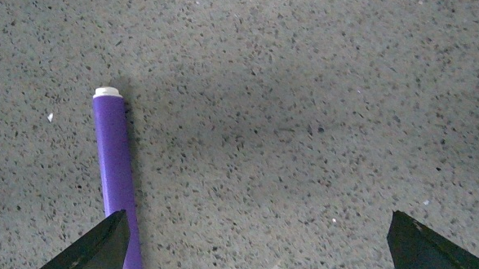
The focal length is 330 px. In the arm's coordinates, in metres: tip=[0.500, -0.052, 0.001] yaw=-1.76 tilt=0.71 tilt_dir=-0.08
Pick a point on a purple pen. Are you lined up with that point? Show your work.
Purple pen: at (117, 184)
Going straight down, the gripper lands at: (253, 221)
Offset right in the picture ≈ -0.067 m
Offset up in the picture ≈ 0.017 m
Picture right, in the arm's axes = (cos(yaw), sin(yaw)) = (cos(-1.76), sin(-1.76)) = (-0.188, -0.982)
Picture up, in the arm's axes = (-sin(yaw), cos(yaw)) = (0.982, -0.188)
Move = offset right * picture right + offset up * picture up = -0.067 * (-0.188, -0.982) + 0.017 * (0.982, -0.188) = (0.029, 0.063) m
New position = tip + move = (0.500, -0.052) + (0.029, 0.063) = (0.529, 0.011) m
Length of the move = sqrt(0.029^2 + 0.063^2) = 0.069 m
Lined up (within 0.02 m)? 0.069 >= 0.02, so no
